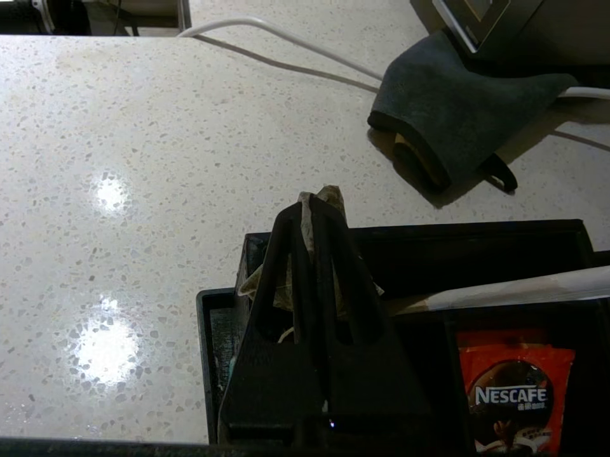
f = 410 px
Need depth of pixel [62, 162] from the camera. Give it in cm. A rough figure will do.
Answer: 26
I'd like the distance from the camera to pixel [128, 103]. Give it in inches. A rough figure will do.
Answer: 12
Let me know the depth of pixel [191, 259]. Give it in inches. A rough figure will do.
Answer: 10
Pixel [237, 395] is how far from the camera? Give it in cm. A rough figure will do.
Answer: 7
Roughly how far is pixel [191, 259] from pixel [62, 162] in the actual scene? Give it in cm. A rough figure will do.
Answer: 11
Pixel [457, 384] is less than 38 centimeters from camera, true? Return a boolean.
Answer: True
